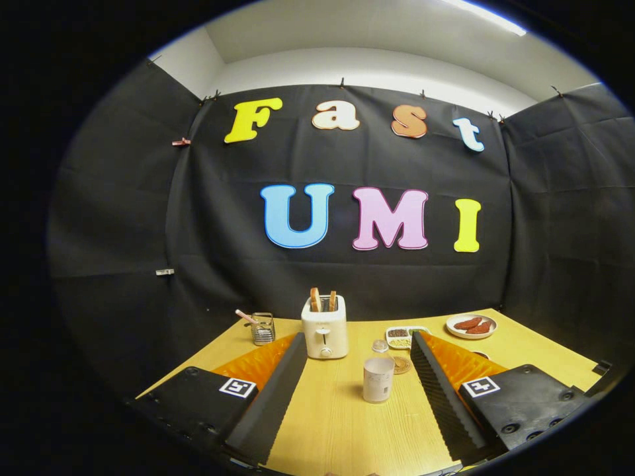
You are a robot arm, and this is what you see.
### Tell me which of the spot at pixel column 408, row 315 and the white toaster sits nearer to the lens. Reply in plain English.
The white toaster is in front.

### Tell me how far into the scene the spot at pixel column 380, row 170 sits, measured from the camera. Use cm. Reply in plain English.
Estimated at 88.8 centimetres.

### Find the pale cup. Give the pixel, then the depth in cm.
column 378, row 379, 29.1 centimetres

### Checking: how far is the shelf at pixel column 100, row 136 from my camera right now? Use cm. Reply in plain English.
This photo doesn't show any shelf.

### how far the spot at pixel column 436, row 133 from the spot at pixel column 187, row 311
Use cm. Reply in plain English.
Looks like 161.6 centimetres.

